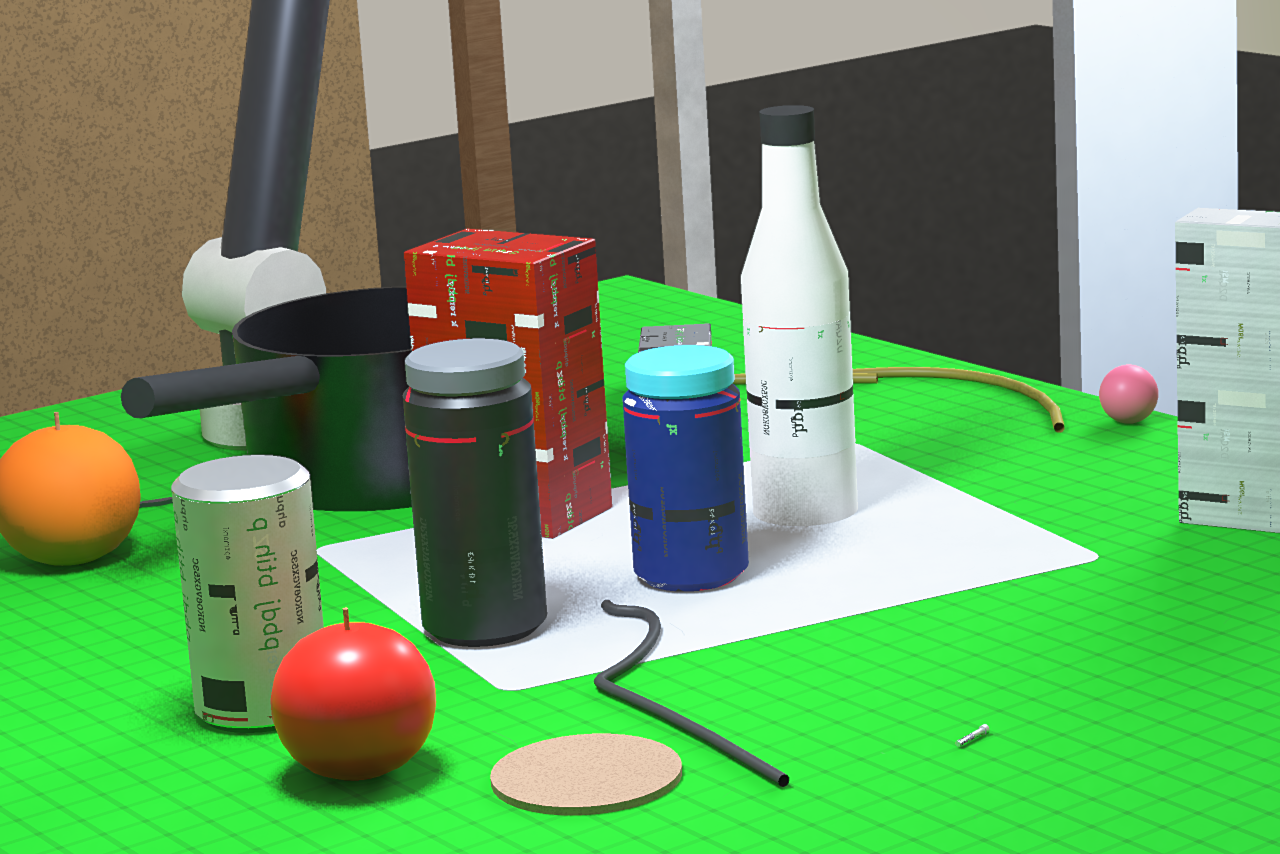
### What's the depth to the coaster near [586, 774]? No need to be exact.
Around 1.4 m.

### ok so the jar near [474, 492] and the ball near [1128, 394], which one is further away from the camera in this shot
The ball.

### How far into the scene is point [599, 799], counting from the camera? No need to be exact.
Around 1.4 m.

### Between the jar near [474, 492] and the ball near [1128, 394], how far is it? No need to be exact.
Around 0.5 m.

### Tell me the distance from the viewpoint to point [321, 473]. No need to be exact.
Around 1.9 m.

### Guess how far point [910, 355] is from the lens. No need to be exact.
Around 2.1 m.

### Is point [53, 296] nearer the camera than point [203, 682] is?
No.

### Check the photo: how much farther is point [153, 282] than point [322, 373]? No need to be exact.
Around 1.6 m.

